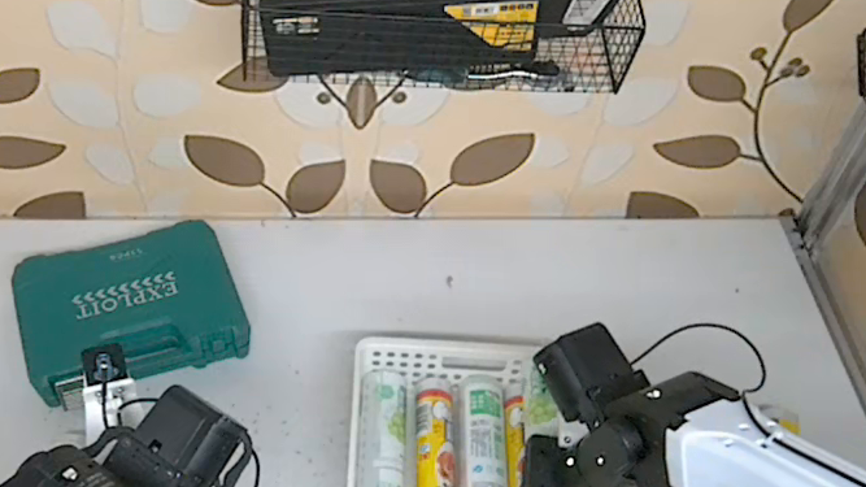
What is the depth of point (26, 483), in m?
0.554
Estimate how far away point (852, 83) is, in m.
0.906
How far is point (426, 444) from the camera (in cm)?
98.5
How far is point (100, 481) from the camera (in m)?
0.556
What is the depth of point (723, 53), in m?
1.085
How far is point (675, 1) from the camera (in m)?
1.024
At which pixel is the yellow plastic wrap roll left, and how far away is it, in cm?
(439, 425), 99.3 cm
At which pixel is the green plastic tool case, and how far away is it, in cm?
(165, 298), 108.3 cm
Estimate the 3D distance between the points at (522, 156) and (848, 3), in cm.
37.7
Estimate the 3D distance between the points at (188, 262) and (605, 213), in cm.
54.4
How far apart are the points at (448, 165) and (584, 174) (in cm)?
17.5
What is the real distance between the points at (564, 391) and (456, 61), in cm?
32.4
